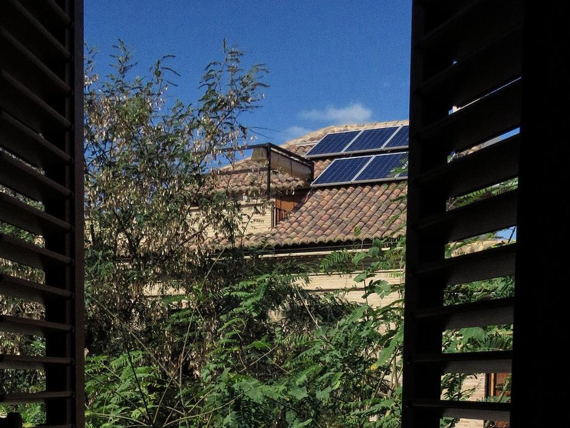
> I'd like the distance from the camera to the shutter slat at (469, 314).
around 14.0 feet
